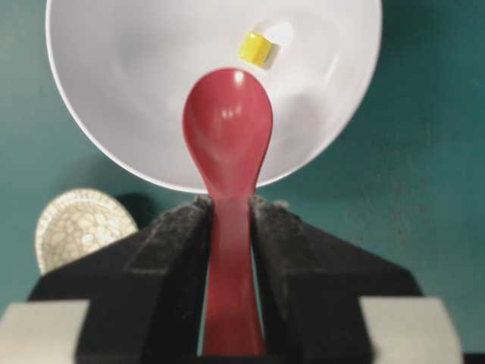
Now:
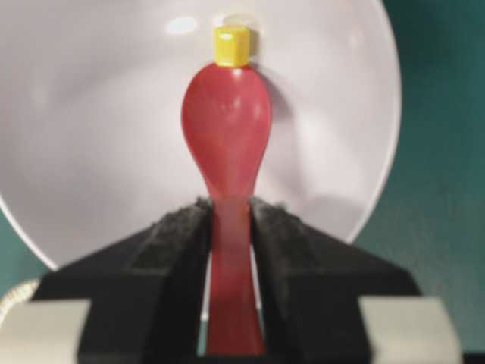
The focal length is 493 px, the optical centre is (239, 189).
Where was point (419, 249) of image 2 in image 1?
[407, 158]
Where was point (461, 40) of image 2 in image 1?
out of view
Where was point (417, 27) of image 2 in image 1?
out of view
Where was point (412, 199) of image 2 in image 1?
[401, 114]
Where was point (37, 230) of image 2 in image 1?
[90, 110]
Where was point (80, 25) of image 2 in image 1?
out of view
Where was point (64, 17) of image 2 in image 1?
out of view
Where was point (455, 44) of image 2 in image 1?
out of view
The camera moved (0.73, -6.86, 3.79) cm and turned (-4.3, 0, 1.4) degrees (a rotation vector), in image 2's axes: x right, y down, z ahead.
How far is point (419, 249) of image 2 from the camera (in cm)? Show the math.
Match in image 1: (407, 158)
Lens distortion: small
Without the rotation = (407, 158) rotated by (4.3, 0, -1.4) degrees = (407, 116)
Parallax in y = 116 − 249 = -133 px
Pixels from centre = 116 − 189 = -73 px
Depth = (focal length × move down − pixels from centre × move ahead) / parallax = (493 × (-6.86) − (-73) × 3.79) / (-133) = (-3381.98 − (-276.67)) / (-133) = -3105.31 / (-133) = 23.3 cm
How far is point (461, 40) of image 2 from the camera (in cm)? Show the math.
Match in image 1: out of view, so can't triangulate
Depth by eye ≈ 21.7 cm
